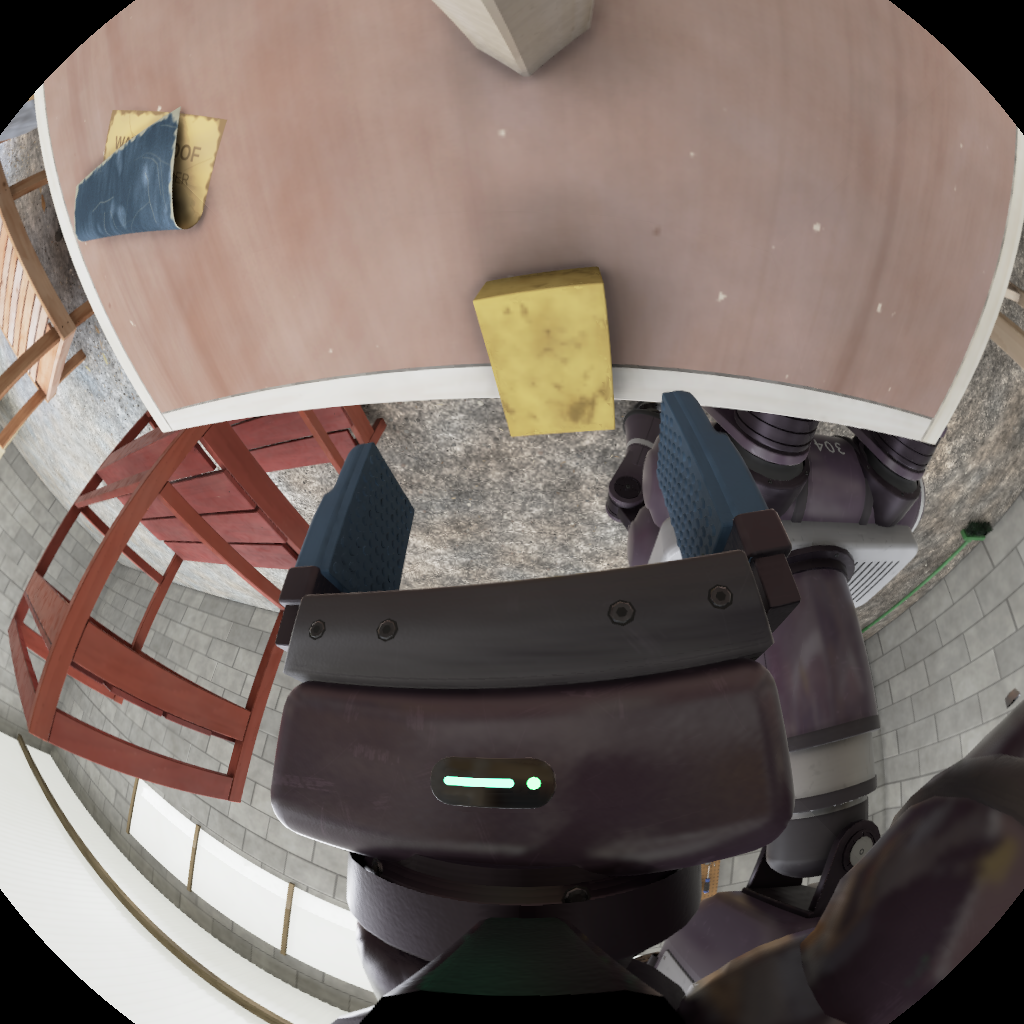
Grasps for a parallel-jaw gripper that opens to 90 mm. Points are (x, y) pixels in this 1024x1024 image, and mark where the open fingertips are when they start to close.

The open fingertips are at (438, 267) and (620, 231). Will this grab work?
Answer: No

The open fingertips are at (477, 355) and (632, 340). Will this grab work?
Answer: Yes

